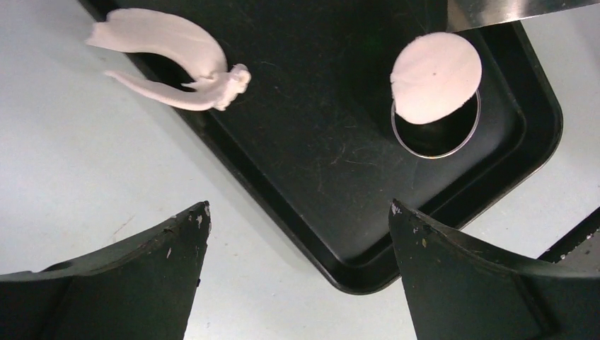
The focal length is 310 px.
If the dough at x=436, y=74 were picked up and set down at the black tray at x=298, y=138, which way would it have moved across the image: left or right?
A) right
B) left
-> B
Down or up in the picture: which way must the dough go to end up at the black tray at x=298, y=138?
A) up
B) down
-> B
